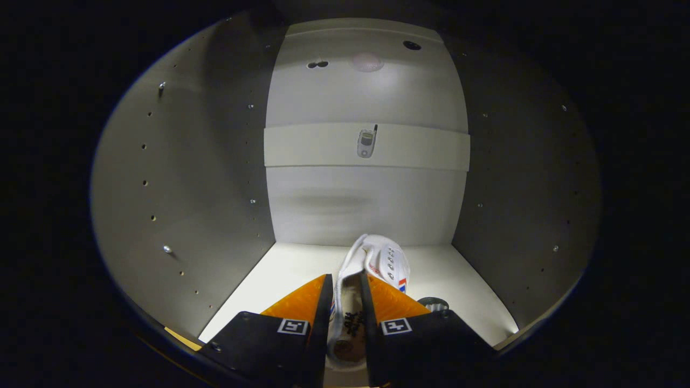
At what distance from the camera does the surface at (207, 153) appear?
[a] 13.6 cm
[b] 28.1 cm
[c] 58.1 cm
a
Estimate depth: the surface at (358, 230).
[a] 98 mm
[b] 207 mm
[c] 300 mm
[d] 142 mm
c
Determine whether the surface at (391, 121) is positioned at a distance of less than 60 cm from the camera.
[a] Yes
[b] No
a
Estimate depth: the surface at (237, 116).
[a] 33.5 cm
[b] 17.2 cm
b
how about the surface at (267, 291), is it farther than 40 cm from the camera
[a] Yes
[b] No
b
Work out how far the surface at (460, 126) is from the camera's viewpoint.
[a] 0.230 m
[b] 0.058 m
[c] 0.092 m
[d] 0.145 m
a
